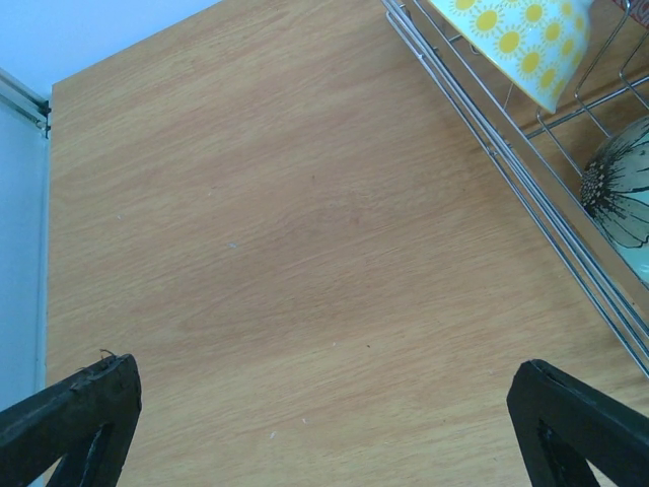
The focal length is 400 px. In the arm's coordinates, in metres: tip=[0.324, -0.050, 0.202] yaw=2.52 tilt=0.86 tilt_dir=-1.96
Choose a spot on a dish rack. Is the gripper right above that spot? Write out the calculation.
Dish rack: pixel (537, 167)
Spot straight below the gripper: (398, 392)
Gap right in the image ≈ 0.084 m
Gap up in the image ≈ 0.104 m
Image right, in the arm's axes = (cos(yaw), sin(yaw)) = (cos(2.52), sin(2.52)) = (-0.813, 0.582)
Image up, in the arm's axes = (-sin(yaw), cos(yaw)) = (-0.582, -0.813)
Move = gap right × image right + gap up × image up = 0.084 × (-0.813, 0.582) + 0.104 × (-0.582, -0.813) = (-0.129, -0.036) m
Target = tip + move = (0.324, -0.050) + (-0.129, -0.036) = (0.195, -0.086) m
Distance to move = √((-0.129)² + (-0.036)²) = 0.134 m
Lined up (within 0.02 m)? 0.134 ≥ 0.02, so no
